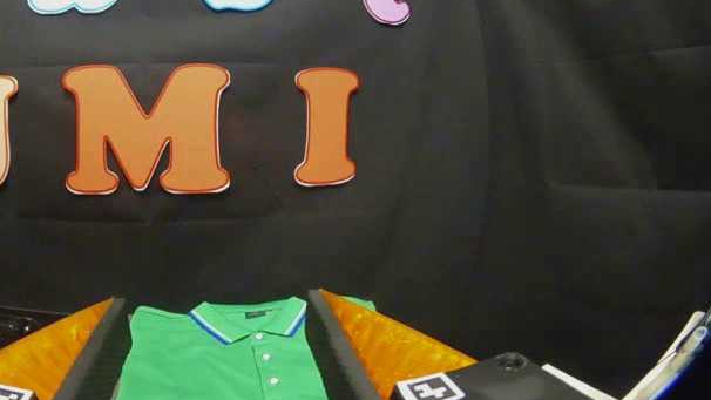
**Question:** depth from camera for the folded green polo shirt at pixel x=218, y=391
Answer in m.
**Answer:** Roughly 0.365 metres

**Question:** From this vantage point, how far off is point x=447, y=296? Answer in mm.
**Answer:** Roughly 1283 millimetres

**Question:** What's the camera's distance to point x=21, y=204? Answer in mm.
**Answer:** Roughly 595 millimetres

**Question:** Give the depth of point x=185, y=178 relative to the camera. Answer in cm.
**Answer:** Roughly 77.0 centimetres

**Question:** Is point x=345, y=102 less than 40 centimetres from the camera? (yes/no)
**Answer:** No

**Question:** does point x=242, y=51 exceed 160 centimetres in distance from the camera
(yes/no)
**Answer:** No

